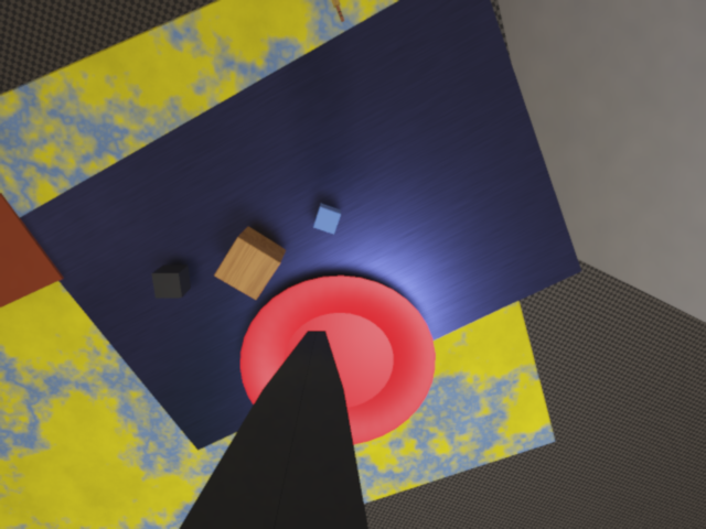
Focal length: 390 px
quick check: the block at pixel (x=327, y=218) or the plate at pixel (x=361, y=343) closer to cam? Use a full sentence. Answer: Of the block at pixel (x=327, y=218) and the plate at pixel (x=361, y=343), the one in front from the camera's view is the block.
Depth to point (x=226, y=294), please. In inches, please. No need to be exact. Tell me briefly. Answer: In camera coordinates, point (x=226, y=294) has a depth of 18 in.
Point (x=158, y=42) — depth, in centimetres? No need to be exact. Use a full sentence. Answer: Seen from the camera, point (x=158, y=42) lies at a depth of 37 cm.
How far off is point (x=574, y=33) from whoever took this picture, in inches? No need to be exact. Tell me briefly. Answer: In camera coordinates, point (x=574, y=33) has a depth of 28 in.
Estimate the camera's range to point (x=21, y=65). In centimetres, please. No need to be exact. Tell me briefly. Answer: The range from the camera to point (x=21, y=65) is 91 cm.
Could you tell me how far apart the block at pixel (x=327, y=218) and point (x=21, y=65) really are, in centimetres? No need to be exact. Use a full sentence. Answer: Between the block at pixel (x=327, y=218) and point (x=21, y=65), the distance is 100 cm.
